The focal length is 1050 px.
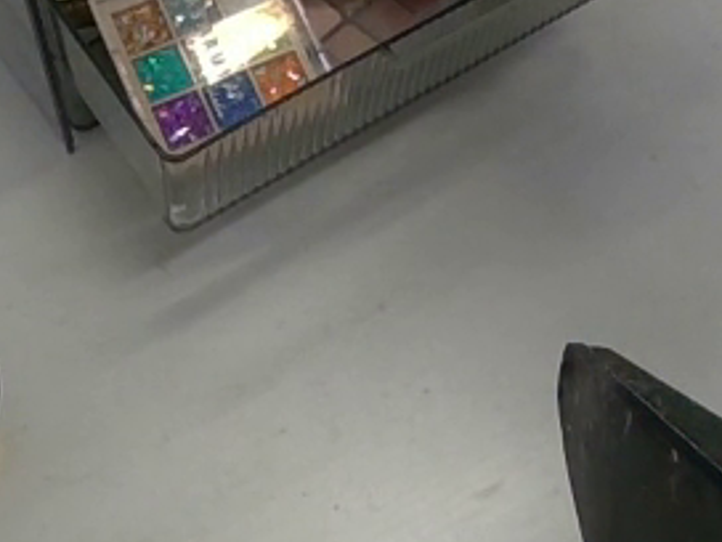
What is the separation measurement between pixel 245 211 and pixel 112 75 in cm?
8.7

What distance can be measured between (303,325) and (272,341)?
0.014 metres

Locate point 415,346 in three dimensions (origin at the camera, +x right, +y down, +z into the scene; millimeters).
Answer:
(21, 29, 410)

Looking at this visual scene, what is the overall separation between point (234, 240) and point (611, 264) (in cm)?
15.5

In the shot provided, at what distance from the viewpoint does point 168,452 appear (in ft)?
1.253

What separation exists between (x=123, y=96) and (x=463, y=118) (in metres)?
0.162

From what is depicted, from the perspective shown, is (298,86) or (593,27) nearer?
(298,86)

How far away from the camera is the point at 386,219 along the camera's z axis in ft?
1.431

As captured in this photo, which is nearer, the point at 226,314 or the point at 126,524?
the point at 126,524

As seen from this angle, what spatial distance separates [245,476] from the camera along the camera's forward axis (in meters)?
0.381

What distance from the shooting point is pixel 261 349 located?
1.328ft

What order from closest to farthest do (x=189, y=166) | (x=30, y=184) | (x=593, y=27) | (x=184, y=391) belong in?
(x=189, y=166) → (x=184, y=391) → (x=30, y=184) → (x=593, y=27)

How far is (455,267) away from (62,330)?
15.9 cm

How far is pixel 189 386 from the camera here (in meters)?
0.395

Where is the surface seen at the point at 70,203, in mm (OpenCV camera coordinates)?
(-121, -28, 427)

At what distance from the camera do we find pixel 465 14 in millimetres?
367

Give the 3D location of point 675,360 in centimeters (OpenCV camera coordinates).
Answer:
(12.4, 3.5, 41.7)

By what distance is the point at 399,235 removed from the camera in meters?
0.433

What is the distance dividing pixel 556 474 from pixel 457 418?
0.135 feet

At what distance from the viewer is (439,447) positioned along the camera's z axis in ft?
1.287

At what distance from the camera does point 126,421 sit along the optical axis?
15.22 inches

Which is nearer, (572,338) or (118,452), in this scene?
(118,452)

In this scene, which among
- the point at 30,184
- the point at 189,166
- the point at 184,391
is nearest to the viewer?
the point at 189,166
